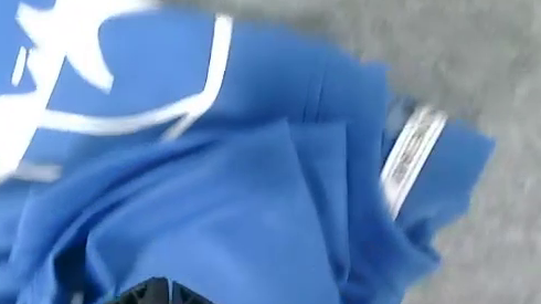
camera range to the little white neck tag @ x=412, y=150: 7 inches
